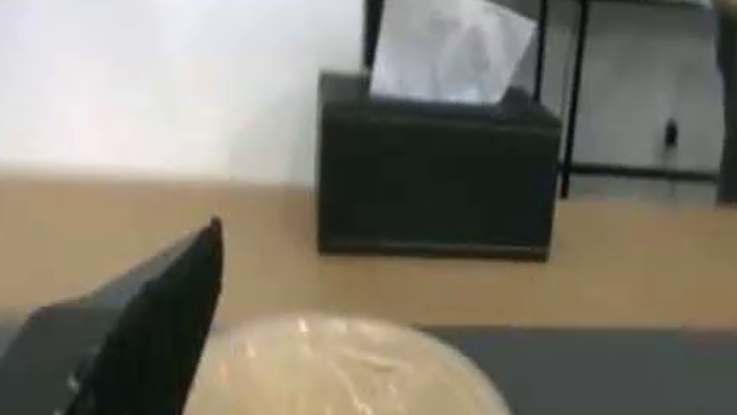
how long is the thing, the black tissue box
Report lengths in centimeters. Format: JSON
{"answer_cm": 19.8}

For this image, determine the depth of the black tissue box. Report lengths in centimeters. Format: JSON
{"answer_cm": 62.6}

